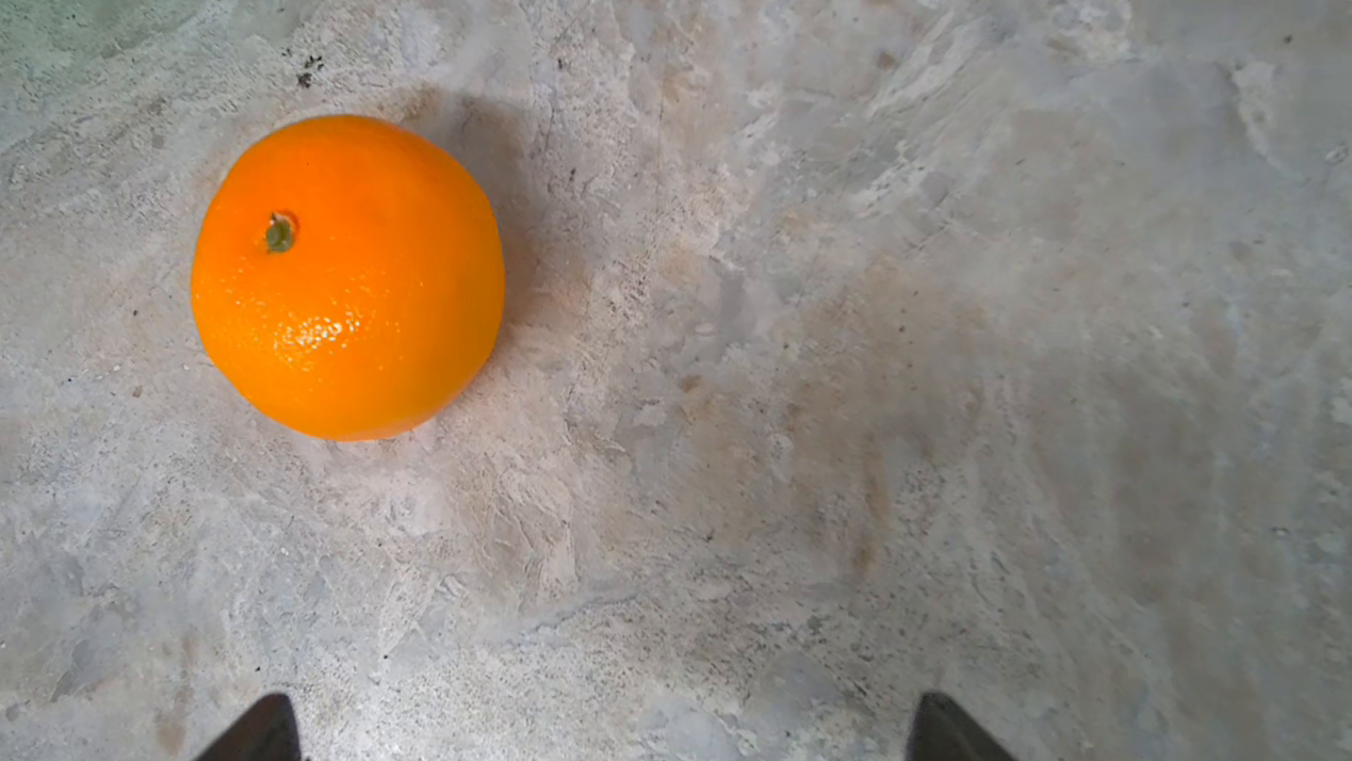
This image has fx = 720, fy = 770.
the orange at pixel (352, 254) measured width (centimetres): 7.5
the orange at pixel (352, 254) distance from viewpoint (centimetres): 16.0
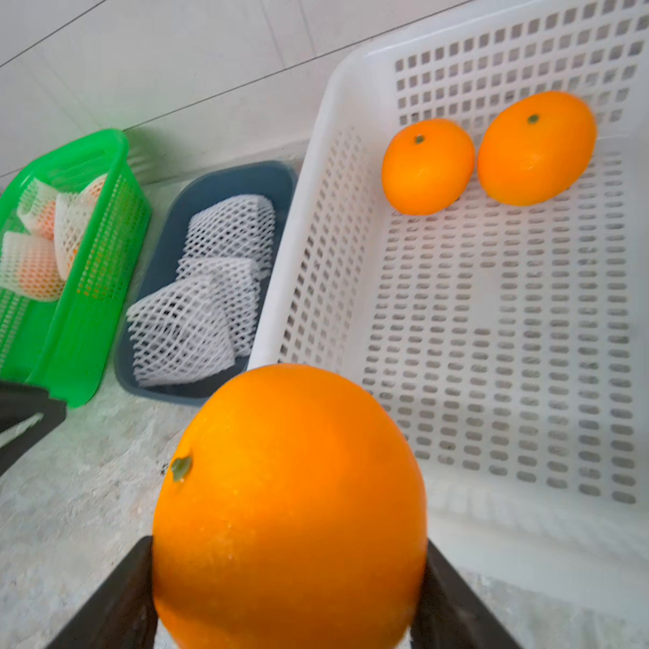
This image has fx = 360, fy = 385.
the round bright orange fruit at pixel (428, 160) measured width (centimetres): 7.4
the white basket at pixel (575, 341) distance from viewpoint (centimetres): 25.2
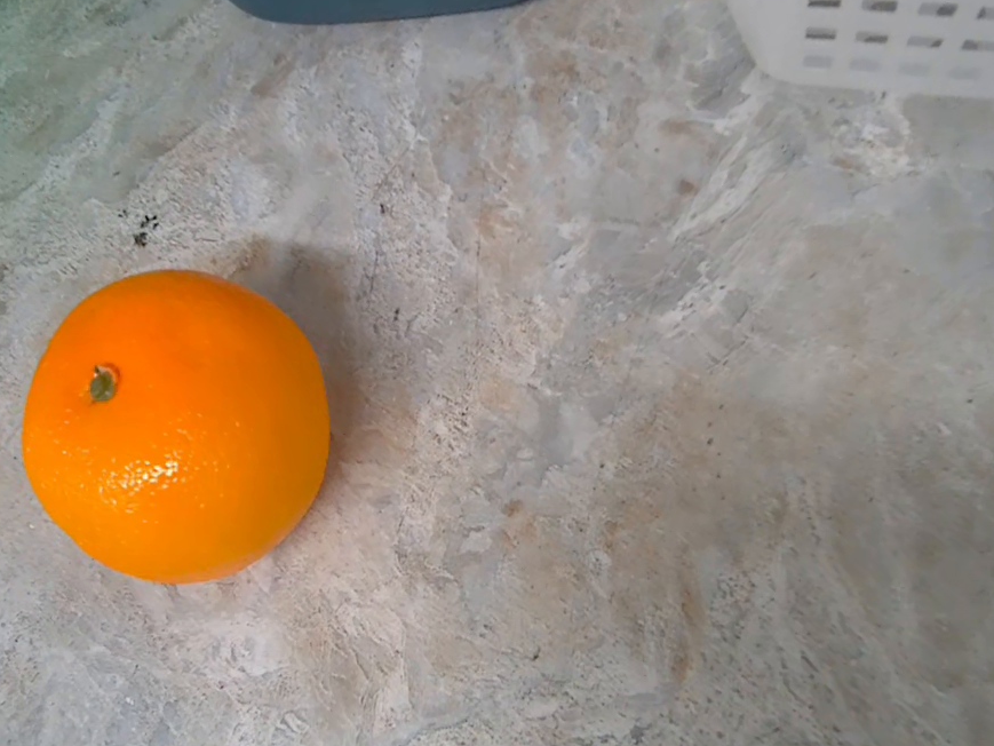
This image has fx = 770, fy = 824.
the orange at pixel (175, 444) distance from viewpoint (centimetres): 17.9
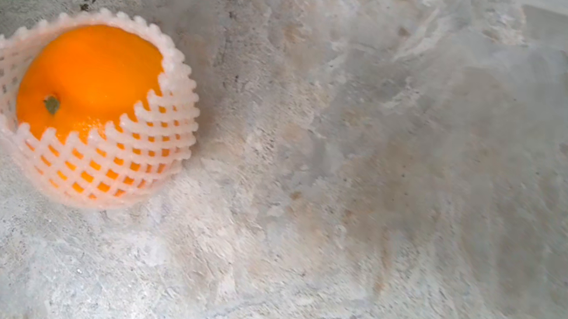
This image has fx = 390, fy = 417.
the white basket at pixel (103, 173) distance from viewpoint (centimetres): 16.3
